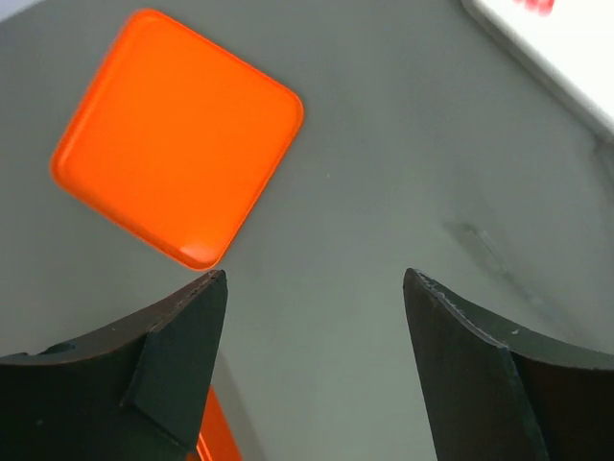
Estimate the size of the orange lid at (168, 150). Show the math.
Physical size ≈ 18.6 cm
Edge pixels: (122, 227), (227, 52)
Apparent size = √((227 - 122)² + (227 - 52)²) = 204 px
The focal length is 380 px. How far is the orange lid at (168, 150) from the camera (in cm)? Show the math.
Depth = focal length · physical size / apparent size = 380 · 18.6 / 204 = 34.6 cm
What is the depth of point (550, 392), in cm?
5.6
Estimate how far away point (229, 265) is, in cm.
34.5
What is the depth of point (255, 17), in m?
0.328
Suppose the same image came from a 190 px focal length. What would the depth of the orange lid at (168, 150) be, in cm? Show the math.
Depth = focal length · physical size / apparent size = 190 · 18.6 / 204 = 17.3 cm
